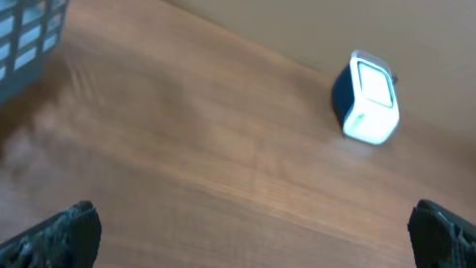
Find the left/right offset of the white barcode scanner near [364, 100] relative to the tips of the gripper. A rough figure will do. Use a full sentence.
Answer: The left-right offset of the white barcode scanner near [364, 100] with respect to the end effector is 17 cm right.
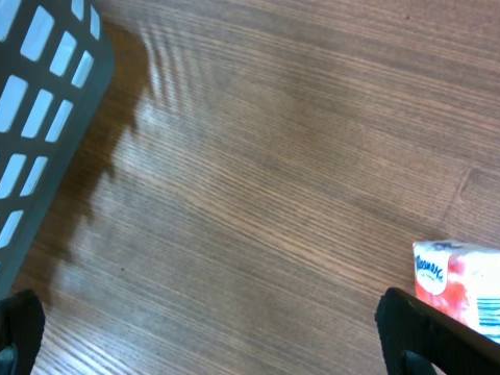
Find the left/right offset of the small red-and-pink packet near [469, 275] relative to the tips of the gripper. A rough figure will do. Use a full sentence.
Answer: The left-right offset of the small red-and-pink packet near [469, 275] with respect to the end effector is 13 cm right.
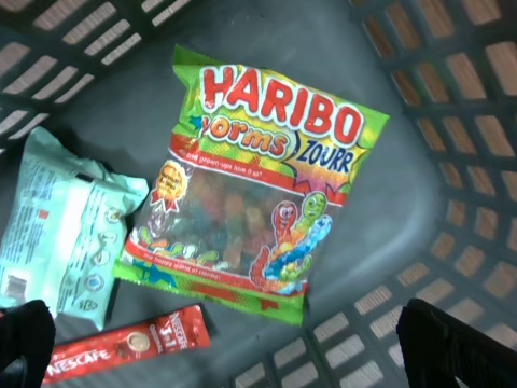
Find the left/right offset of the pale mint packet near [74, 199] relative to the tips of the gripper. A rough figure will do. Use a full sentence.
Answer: The left-right offset of the pale mint packet near [74, 199] with respect to the end effector is 9 cm left.
